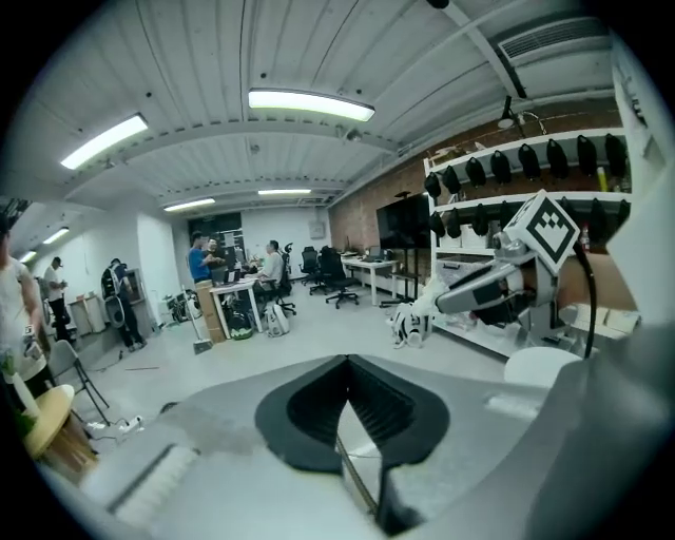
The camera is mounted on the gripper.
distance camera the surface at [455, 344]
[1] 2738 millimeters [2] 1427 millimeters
2
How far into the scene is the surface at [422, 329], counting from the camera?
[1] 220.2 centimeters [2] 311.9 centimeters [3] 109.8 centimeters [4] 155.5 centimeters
4
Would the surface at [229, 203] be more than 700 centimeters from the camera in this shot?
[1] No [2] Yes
1
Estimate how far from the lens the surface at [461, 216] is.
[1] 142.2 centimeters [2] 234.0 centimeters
1
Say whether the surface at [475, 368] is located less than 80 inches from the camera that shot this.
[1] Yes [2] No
1
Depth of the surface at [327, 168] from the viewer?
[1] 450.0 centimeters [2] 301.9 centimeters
2
